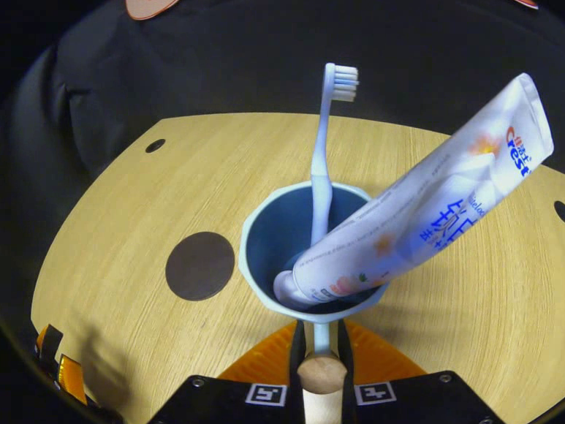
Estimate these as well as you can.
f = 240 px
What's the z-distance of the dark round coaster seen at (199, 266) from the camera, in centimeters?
22.0 cm
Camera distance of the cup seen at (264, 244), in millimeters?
148 mm
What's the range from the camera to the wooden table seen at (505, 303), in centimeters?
12.5 cm
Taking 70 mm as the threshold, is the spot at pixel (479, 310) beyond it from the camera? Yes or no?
Yes
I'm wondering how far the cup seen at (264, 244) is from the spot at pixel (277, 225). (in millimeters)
17 mm
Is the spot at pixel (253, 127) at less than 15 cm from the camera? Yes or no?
No
